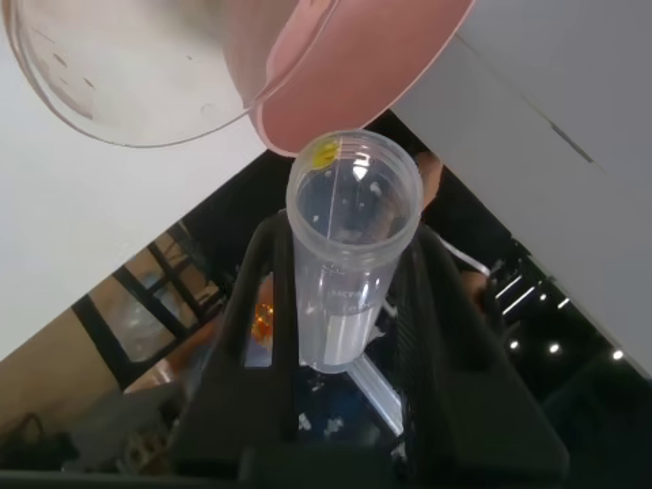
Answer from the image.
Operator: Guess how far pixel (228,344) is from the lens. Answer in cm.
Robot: Roughly 8.3 cm
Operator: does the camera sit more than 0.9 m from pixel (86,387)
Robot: Yes
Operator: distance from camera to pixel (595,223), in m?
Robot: Roughly 0.452 m
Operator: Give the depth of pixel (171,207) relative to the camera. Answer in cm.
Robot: Roughly 36.0 cm
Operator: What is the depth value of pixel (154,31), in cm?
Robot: Roughly 21.2 cm
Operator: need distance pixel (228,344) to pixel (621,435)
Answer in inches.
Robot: Roughly 115.9 in
